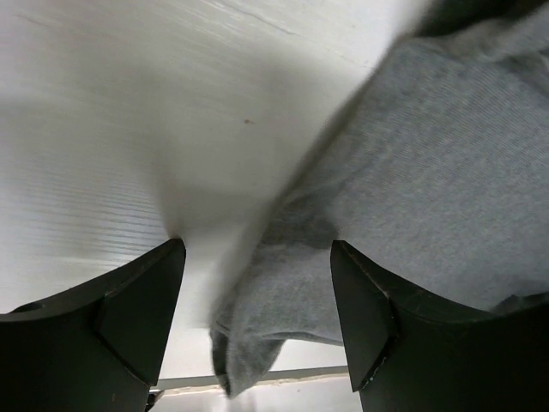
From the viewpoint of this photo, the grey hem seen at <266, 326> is 19.9cm away.
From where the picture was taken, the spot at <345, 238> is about 16.0cm away.
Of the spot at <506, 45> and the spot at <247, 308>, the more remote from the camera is the spot at <247, 308>.
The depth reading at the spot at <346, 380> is 47.6cm.
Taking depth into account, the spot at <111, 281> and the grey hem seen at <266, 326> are 12.4cm apart.
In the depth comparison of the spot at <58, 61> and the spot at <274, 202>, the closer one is the spot at <58, 61>.
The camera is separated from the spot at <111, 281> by 9.4cm.
